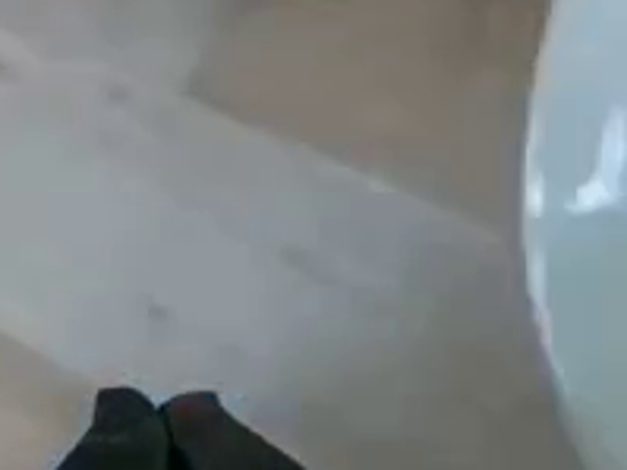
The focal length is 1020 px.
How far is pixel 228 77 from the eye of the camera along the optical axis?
0.153 meters

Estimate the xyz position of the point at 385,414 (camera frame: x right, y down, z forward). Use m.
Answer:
(0.009, 0.024, 0.144)

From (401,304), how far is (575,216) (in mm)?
38

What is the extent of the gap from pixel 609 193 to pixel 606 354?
0.016m

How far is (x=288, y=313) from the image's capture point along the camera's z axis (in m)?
0.148

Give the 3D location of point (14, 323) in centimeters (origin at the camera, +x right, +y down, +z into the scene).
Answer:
(-4.7, 1.4, 15.4)

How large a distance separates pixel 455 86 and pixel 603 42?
0.035 m

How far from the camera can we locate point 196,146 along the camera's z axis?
0.152m

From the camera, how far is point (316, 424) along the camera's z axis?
146 millimetres

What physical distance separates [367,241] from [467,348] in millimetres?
19

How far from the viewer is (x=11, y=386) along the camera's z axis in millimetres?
154

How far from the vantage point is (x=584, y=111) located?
11.4 centimetres

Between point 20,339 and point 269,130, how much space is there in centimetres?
5.0

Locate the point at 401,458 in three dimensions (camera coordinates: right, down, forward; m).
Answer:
(0.011, 0.030, 0.144)

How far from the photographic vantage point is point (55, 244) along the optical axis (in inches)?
6.09

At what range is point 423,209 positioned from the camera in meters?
0.147

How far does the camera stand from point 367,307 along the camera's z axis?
0.146 metres
